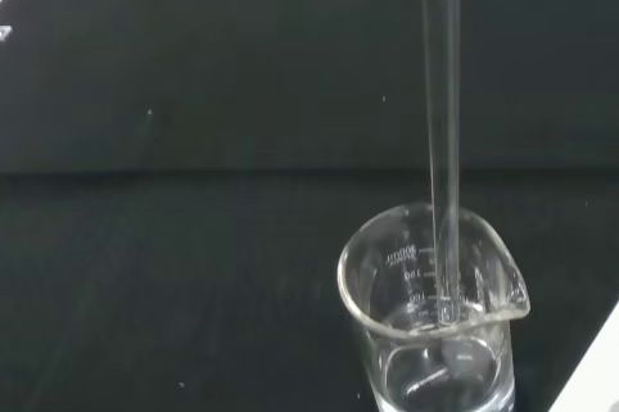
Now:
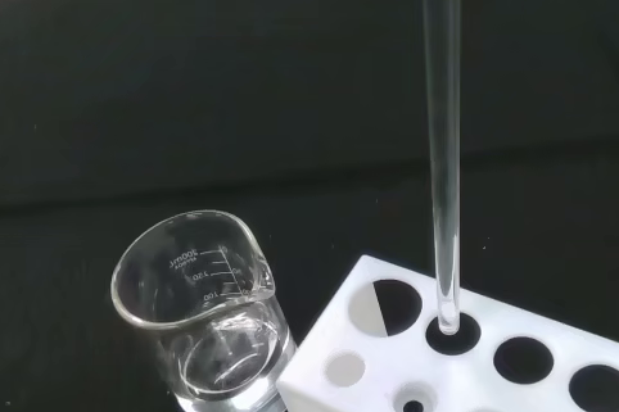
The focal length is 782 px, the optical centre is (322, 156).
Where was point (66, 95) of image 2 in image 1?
[225, 56]
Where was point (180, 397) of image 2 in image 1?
[385, 407]
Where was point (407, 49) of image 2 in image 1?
[609, 36]
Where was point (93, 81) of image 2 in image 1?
[253, 43]
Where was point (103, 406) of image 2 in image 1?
[285, 400]
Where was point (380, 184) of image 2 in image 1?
[589, 186]
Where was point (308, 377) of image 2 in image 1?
out of view
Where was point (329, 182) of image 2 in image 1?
[527, 179]
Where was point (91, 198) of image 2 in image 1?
[259, 169]
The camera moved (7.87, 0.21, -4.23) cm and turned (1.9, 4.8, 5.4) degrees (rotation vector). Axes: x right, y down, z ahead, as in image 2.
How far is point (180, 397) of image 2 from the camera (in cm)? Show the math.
Same point in image 1: (385, 407)
Lens distortion: small
With the camera's turn undone = (385, 407) rotated by (-1.9, -4.8, -5.4) degrees = (344, 431)
Shift in x = 344 - 180 = 164 px
Pixels from centre = 344 - 322 = 22 px
Depth = (focal length · move right - pixels from centre · move ahead) / shift = (782 · 7.87 - 22 · (-4.23)) / 164 = (6154.34 - (-93.06)) / 164 = 6247.4 / 164 = 38.1 cm
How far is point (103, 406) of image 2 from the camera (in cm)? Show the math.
Same point in image 1: (285, 400)
Lens distortion: small
With the camera's turn undone = (285, 400) rotated by (-1.9, -4.8, -5.4) degrees = (243, 436)
Shift in x = 243 - 103 = 140 px
Pixels from centre = 243 - 322 = -79 px
Depth = (focal length · move right - pixels from centre · move ahead) / shift = (782 · 7.87 - (-79) · (-4.23)) / 140 = (6154.34 - 334.17) / 140 = 5820.17 / 140 = 41.6 cm
